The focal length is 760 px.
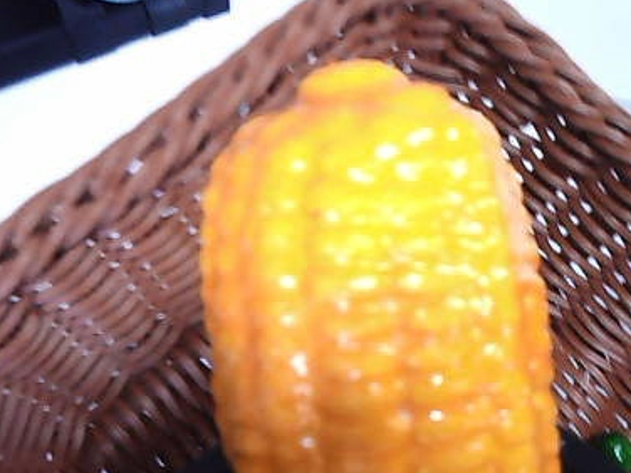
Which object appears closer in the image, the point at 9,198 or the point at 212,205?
the point at 212,205

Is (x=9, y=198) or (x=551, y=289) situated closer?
(x=551, y=289)

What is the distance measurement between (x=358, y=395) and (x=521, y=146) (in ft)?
0.69

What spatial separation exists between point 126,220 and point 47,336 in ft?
0.15

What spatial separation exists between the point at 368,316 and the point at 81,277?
0.17 m

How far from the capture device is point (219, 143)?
0.25m

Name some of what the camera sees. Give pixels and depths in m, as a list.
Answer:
- corn (380, 391): 0.093 m
- white plate (623, 4): 0.510 m

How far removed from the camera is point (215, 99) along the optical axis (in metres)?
0.24

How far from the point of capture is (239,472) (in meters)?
0.10

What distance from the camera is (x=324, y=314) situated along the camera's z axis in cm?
9.4

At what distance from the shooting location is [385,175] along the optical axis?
0.312 feet

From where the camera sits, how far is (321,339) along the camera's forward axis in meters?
0.09

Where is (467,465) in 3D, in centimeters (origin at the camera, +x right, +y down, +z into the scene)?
(1.9, 2.9, 9.3)

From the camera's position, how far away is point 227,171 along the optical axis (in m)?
0.11

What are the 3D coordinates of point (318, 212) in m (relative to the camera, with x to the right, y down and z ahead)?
(0.000, -0.003, 0.095)

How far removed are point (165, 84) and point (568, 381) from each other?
0.910ft

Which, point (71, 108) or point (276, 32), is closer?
point (276, 32)

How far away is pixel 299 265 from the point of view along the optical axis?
9.5 cm
